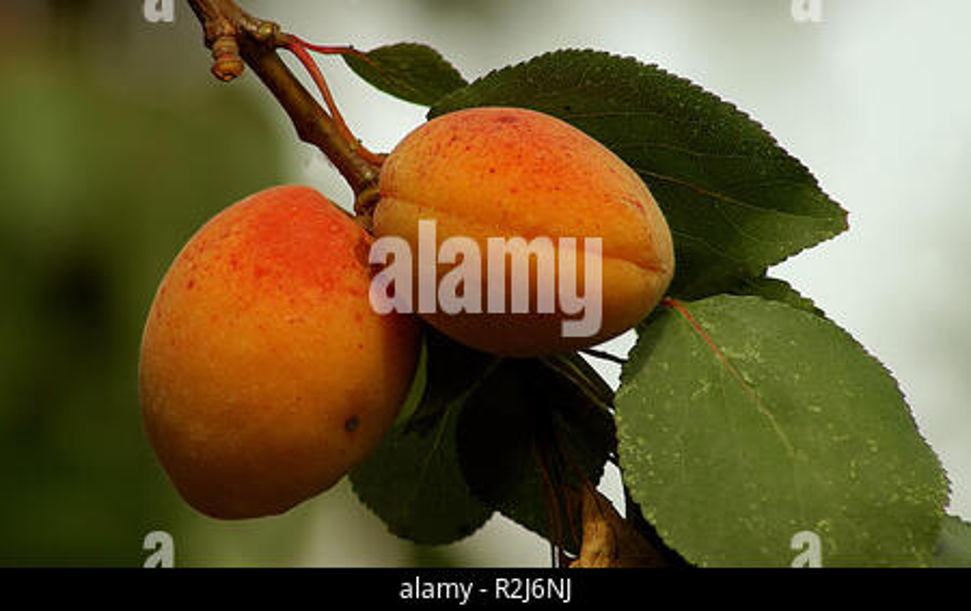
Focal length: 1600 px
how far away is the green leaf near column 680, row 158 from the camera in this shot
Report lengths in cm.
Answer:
Depth: 26.5 cm.
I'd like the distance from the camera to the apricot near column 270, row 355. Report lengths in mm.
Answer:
Roughly 235 mm from the viewpoint.
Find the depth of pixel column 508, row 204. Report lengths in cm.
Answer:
It's roughly 23.4 cm from the lens.
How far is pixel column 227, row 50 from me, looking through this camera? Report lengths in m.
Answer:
0.267 m from the camera.
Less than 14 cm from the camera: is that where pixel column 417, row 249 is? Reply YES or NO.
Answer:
NO
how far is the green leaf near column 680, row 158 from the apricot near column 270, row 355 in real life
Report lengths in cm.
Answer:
approx 7.7 cm
